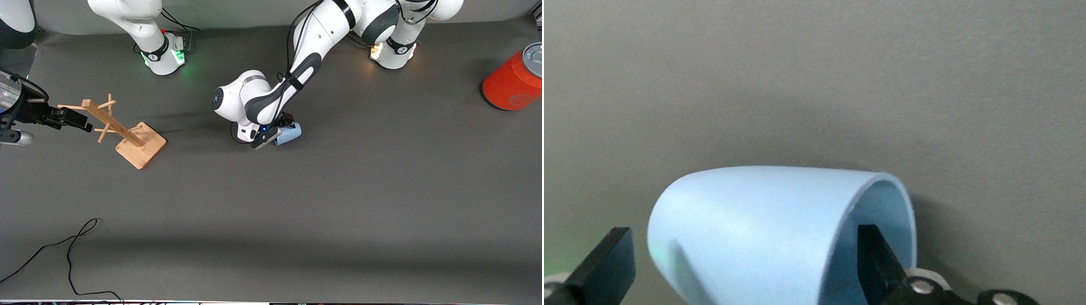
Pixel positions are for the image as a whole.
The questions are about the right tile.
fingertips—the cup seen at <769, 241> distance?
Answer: 1.8 in.
